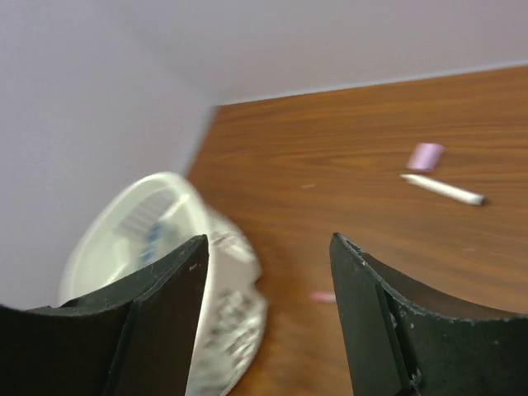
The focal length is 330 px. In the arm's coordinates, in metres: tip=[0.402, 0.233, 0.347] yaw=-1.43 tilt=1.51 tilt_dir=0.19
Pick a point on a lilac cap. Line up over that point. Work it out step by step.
Lilac cap: pixel (424, 158)
Going straight down, the gripper lands at: (439, 352)
Error right in the picture ≈ 0.055 m, ignoring height (the point only appears left of the landing spot because of the viewpoint)
Error up in the picture ≈ 0.238 m
Picture right, in the arm's axes = (cos(yaw), sin(yaw)) = (cos(-1.43), sin(-1.43)) = (0.140, -0.990)
Picture up, in the arm's axes = (-sin(yaw), cos(yaw)) = (0.990, 0.140)
Move = error right × picture right + error up × picture up = 0.055 × (0.140, -0.990) + 0.238 × (0.990, 0.140) = (0.243, -0.021) m
Target = tip + move = (0.402, 0.233) + (0.243, -0.021) = (0.645, 0.212) m
Distance to move = √(0.243² + (-0.021)²) = 0.244 m
Already lined up (within 0.02 m)? 0.244 ≥ 0.02, so no
